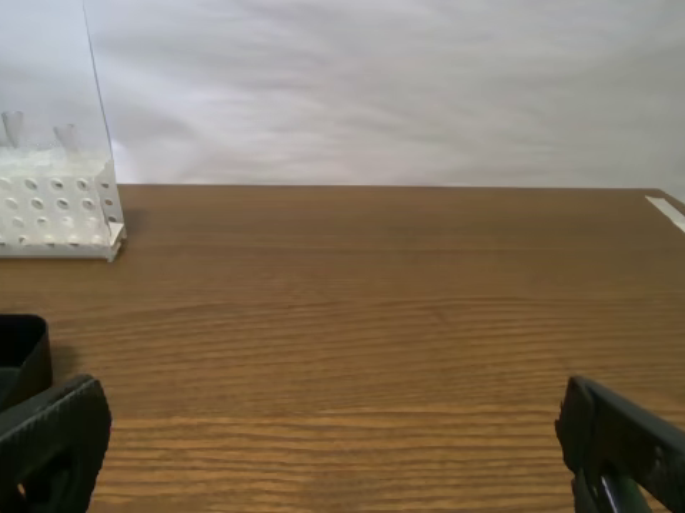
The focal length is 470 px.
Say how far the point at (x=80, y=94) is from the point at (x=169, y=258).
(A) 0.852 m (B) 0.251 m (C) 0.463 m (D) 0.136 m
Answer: B
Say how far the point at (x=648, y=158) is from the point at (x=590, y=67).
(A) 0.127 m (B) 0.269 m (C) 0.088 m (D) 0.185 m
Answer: D
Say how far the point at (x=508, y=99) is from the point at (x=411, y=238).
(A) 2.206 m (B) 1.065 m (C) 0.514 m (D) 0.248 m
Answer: D
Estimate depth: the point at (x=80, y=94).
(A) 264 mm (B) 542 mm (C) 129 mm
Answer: B
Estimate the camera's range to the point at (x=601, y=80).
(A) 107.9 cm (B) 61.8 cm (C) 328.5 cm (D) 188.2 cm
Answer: B
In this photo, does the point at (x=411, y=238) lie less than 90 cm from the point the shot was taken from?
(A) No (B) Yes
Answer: B
